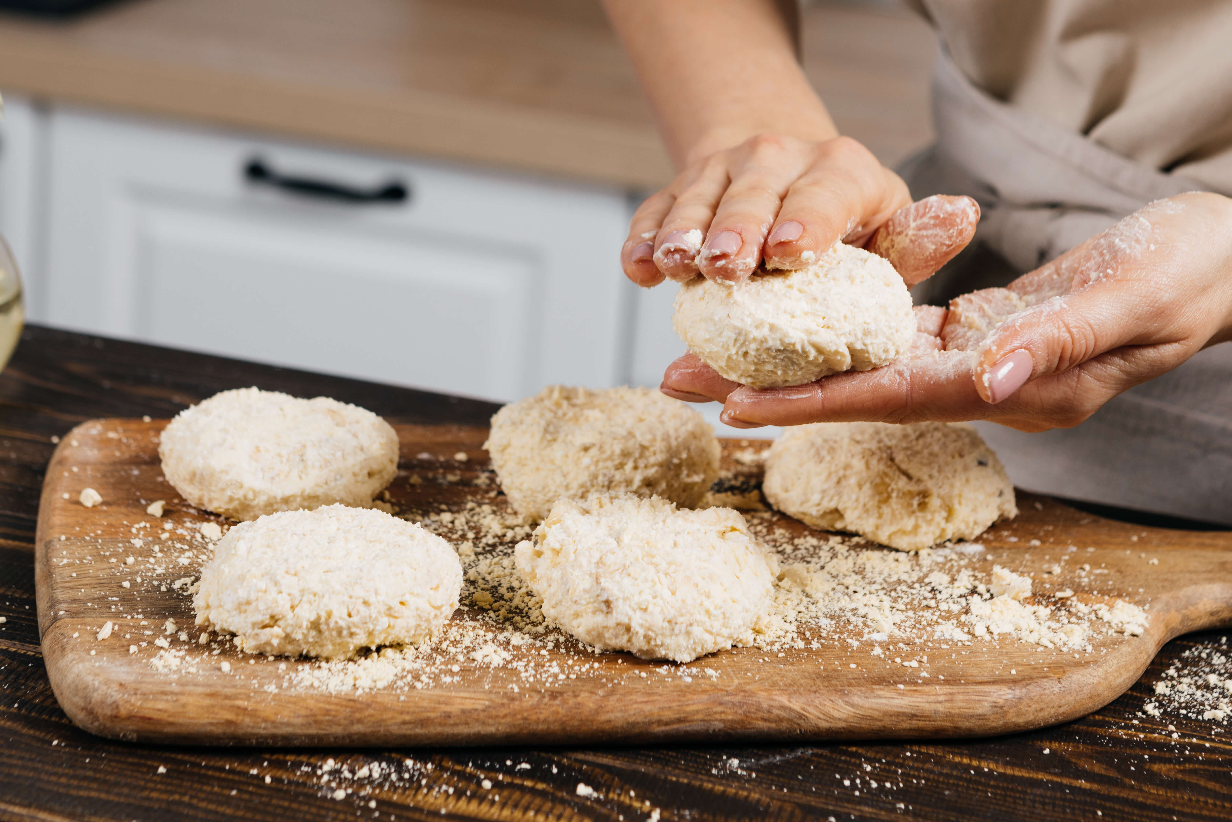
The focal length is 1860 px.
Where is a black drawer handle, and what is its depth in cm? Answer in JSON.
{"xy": [324, 187], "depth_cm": 153.6}
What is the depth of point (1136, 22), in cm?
109.5
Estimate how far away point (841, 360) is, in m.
0.894
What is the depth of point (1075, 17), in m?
1.101
